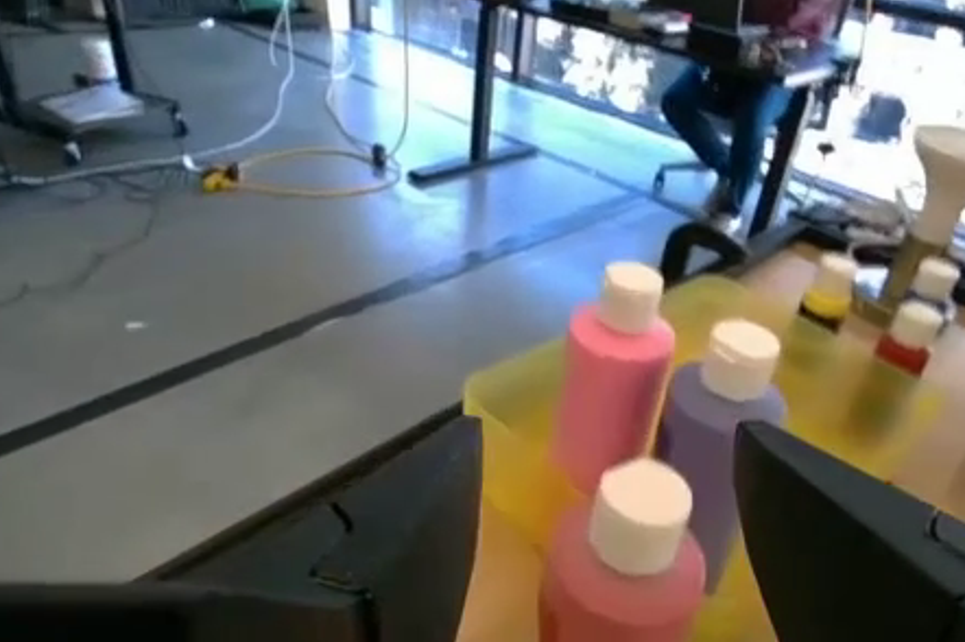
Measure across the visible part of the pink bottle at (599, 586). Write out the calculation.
True size ≈ 4.6 cm
Endpoints: (545, 577), (698, 603)
Size in the image = √((698 − 545)² + (603 − 577)²) = 155 px
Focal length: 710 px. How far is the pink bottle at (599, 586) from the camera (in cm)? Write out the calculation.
Depth = focal length × true size ÷ size in the image = 710 × 4.6 ÷ 155 = 21.1 cm
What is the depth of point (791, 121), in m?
2.231
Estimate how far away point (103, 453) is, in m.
1.494
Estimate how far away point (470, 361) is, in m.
1.961
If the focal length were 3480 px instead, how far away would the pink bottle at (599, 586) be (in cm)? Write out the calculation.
Depth = focal length × true size ÷ size in the image = 3480 × 4.6 ÷ 155 = 103.3 cm
